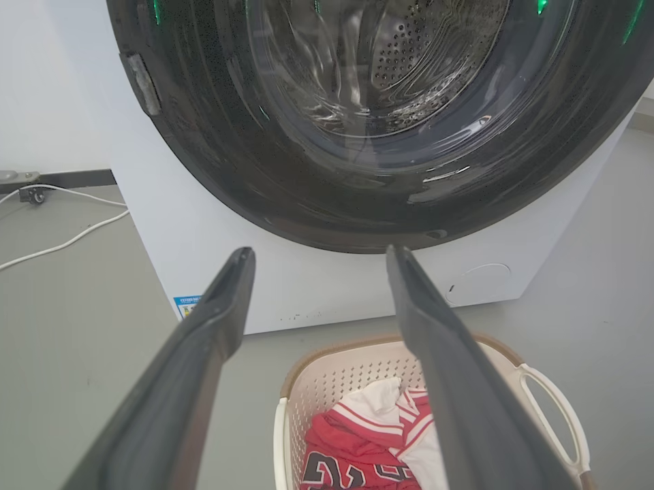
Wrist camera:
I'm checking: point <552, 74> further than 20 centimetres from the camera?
yes

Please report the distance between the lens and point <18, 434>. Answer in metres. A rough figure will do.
0.48

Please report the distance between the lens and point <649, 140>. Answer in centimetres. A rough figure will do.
121

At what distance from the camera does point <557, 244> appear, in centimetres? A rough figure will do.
78

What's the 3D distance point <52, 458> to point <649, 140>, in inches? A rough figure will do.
76

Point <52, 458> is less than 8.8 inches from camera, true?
no

